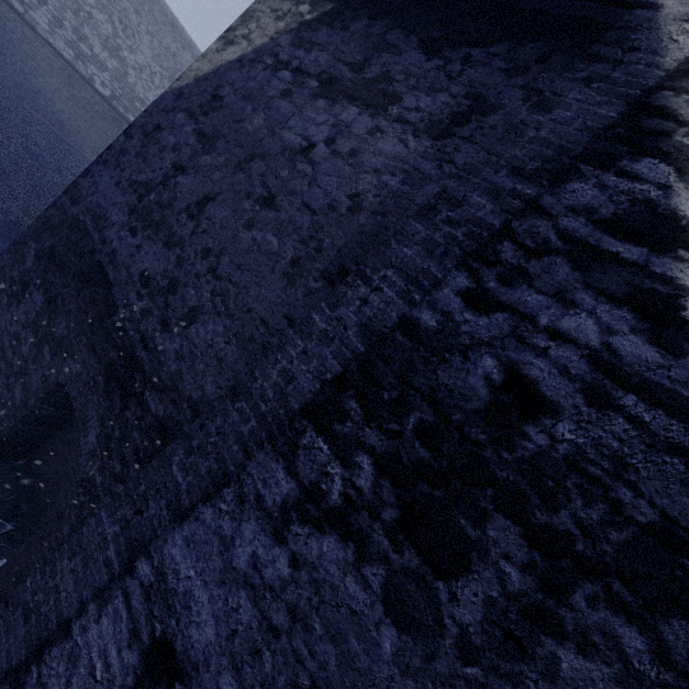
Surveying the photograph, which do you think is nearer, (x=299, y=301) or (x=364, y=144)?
(x=299, y=301)

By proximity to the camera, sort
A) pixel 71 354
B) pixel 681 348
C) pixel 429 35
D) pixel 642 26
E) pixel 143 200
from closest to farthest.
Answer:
pixel 681 348 < pixel 642 26 < pixel 429 35 < pixel 71 354 < pixel 143 200

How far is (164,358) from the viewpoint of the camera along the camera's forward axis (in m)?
3.87

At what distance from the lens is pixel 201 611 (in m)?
1.83

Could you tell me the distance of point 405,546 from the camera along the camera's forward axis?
1.57 metres

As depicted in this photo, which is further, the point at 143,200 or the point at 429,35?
the point at 143,200

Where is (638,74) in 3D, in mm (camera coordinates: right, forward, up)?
(1462, 2024, 1336)

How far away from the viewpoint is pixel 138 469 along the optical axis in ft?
11.4

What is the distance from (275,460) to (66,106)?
26085 mm

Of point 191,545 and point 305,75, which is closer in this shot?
point 191,545

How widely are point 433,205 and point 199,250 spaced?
2839 mm

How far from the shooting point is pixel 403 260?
2.18 metres

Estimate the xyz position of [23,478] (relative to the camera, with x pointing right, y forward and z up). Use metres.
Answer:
(-3.68, 4.76, -1.54)

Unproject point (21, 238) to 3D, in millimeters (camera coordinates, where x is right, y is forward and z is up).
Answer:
(-4937, 6470, 1604)

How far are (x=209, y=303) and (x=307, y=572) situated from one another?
9.18 ft

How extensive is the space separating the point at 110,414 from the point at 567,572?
394 cm

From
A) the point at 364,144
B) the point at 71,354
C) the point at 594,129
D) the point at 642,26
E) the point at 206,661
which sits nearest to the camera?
the point at 206,661

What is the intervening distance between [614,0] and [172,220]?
4.48 metres

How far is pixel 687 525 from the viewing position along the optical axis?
4.02 feet

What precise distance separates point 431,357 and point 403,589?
0.96m

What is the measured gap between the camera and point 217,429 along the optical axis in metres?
2.26

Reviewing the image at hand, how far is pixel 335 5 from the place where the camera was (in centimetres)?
516

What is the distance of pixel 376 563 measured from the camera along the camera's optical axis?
1588 millimetres
